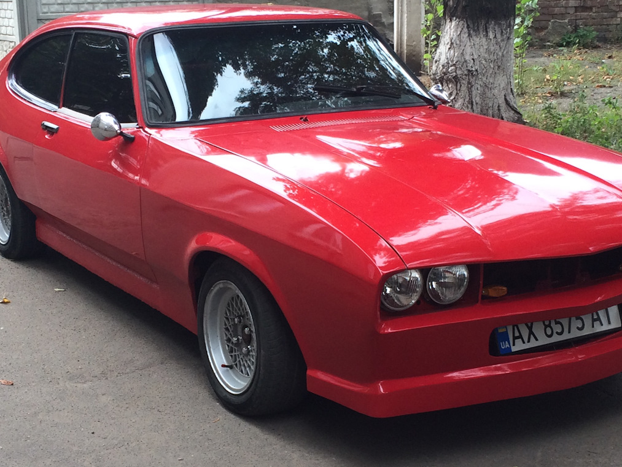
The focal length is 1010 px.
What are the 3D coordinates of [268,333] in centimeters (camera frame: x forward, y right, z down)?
(368, -16, 37)

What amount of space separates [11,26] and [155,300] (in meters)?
9.50

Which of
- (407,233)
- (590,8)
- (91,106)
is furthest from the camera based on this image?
(590,8)

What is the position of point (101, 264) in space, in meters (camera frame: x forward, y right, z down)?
(5.07, -1.05, 0.15)

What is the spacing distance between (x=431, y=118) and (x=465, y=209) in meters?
1.37

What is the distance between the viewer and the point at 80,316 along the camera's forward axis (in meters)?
5.23

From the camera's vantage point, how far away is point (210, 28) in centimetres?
480

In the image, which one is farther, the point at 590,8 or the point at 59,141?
the point at 590,8

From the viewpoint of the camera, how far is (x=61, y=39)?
5545 mm

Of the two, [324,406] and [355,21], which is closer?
[324,406]

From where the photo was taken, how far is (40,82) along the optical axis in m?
5.66

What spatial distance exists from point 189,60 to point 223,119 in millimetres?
377

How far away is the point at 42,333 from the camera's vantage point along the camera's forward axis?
498cm

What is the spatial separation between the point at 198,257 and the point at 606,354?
1642 millimetres

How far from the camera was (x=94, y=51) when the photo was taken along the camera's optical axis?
5.10 m

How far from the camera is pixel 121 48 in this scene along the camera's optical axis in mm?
4829

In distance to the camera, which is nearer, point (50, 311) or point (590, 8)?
point (50, 311)

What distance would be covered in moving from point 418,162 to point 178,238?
1.03m

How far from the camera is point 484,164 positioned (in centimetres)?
399

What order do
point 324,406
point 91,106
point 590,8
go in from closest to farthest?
point 324,406 → point 91,106 → point 590,8

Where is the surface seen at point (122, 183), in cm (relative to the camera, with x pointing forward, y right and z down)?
(452, -84, -22)

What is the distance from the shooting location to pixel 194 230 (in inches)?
158

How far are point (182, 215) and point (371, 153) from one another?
0.80 metres
